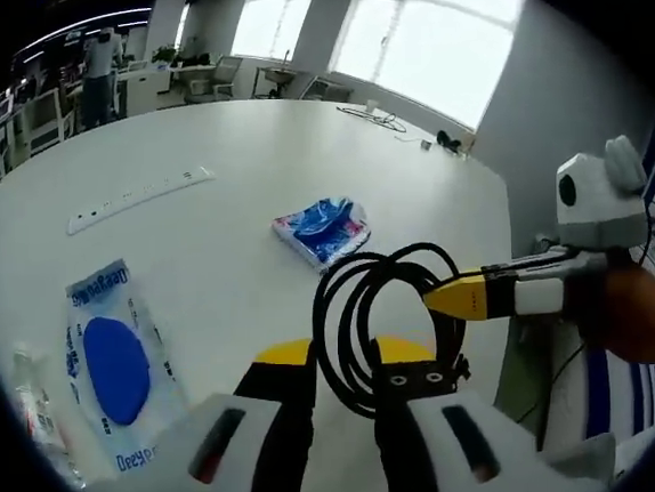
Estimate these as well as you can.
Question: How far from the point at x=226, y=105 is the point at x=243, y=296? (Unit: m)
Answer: around 0.866 m

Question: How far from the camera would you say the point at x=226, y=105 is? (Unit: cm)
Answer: around 78.0 cm

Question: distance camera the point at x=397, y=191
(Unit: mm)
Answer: around 547 mm

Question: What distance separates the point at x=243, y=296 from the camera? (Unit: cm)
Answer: around 25.0 cm

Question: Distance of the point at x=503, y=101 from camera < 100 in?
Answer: yes

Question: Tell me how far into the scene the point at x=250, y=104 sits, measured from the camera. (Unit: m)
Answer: around 0.853 m

